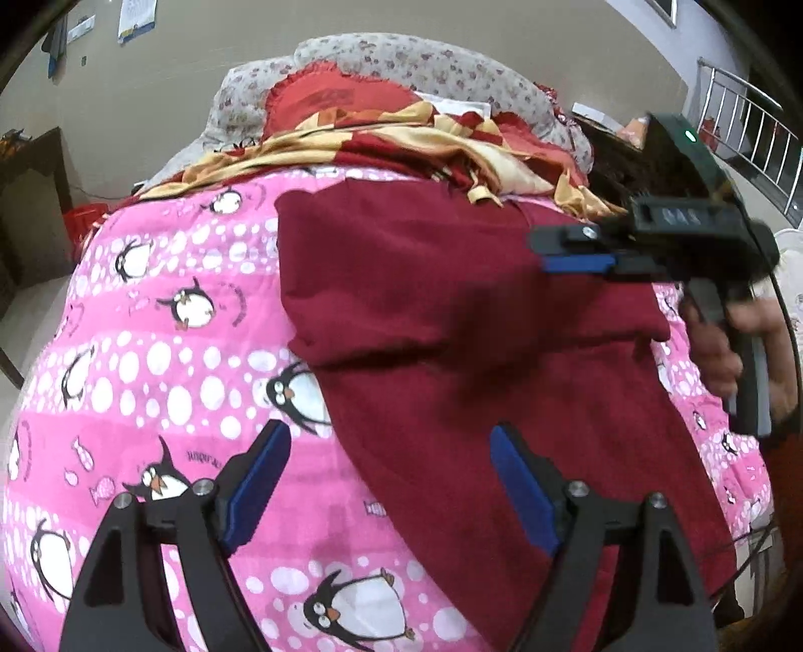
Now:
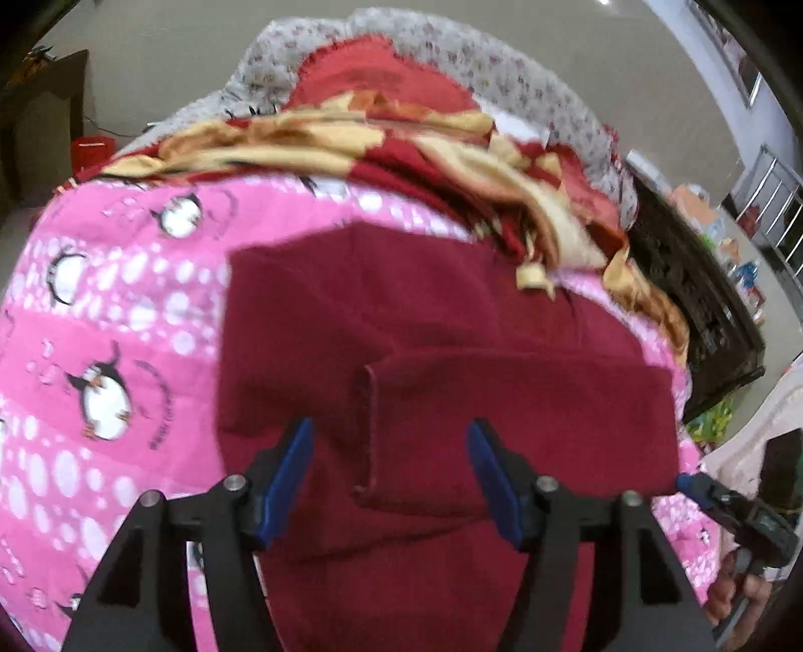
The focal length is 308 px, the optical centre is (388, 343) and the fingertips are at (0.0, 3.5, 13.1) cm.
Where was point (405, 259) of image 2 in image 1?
[385, 193]
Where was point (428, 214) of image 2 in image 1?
[396, 175]
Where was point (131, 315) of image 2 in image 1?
[203, 261]
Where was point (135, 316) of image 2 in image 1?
[206, 262]
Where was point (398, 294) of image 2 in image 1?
[386, 210]
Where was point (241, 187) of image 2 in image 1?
[263, 179]
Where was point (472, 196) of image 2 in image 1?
[424, 155]
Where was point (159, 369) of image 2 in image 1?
[233, 283]
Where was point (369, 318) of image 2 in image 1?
[373, 222]
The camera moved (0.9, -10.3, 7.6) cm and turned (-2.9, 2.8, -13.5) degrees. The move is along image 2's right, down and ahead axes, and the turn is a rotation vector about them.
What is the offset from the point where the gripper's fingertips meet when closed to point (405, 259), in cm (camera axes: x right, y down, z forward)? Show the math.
In image 1: (385, 193)
Lens distortion: too large to triangulate
Depth ≈ 19.2 cm
Right of the camera ≈ 1.1 cm
Down from the camera ≈ -5.4 cm
From the fingertips = (right, down, depth) - fingertips = (1.1, -5.4, 19.2) - (0.0, 3.5, 13.1) = (1.1, -8.9, 6.1) cm
Between the fingers? no
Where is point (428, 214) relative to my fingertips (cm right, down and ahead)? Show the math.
In image 1: (396, 175)
Lens distortion: too large to triangulate
Depth ≈ 24.8 cm
Right of the camera ≈ 3.5 cm
Down from the camera ≈ -11.1 cm
From the fingertips = (right, down, depth) - fingertips = (3.5, -11.1, 24.8) - (0.0, 3.5, 13.1) = (3.5, -14.6, 11.7) cm
Between the fingers? no
